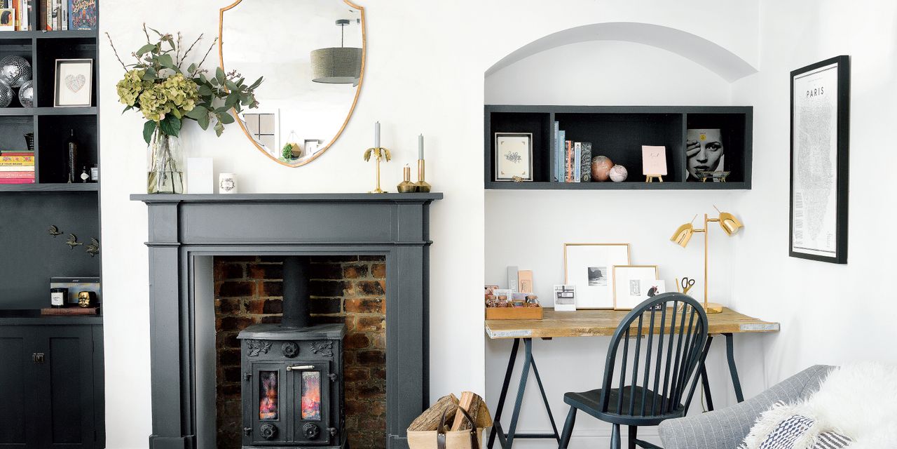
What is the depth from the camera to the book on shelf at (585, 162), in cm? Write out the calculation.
Opposite edges: (585, 142), (585, 182)
True size parallel to the image plane ≈ 20.6 cm
Size in pixels = 182 − 142 = 40 px
Focal length ≈ 630 px
Depth = focal length × true size ÷ size in pixels = 630 × 20.6 ÷ 40 = 324.4 cm
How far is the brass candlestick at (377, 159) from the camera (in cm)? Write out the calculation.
Opposite edges: (377, 147), (377, 193)
True size parallel to the image plane ≈ 21.5 cm
Size in pixels = 193 − 147 = 46 px
Depth = focal length × true size ÷ size in pixels = 630 × 21.5 ÷ 46 = 294.5 cm
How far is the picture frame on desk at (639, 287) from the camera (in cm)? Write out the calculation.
Opposite edges: (613, 287), (664, 287)
True size parallel to the image plane ≈ 27.7 cm
Size in pixels = 664 − 613 = 51 px
Depth = focal length × true size ÷ size in pixels = 630 × 27.7 ÷ 51 = 342.2 cm
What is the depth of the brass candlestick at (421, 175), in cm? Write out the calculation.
Opposite edges: (422, 158), (422, 192)
True size parallel to the image plane ≈ 15.6 cm
Size in pixels = 192 − 158 = 34 px
Depth = focal length × true size ÷ size in pixels = 630 × 15.6 ÷ 34 = 289.1 cm
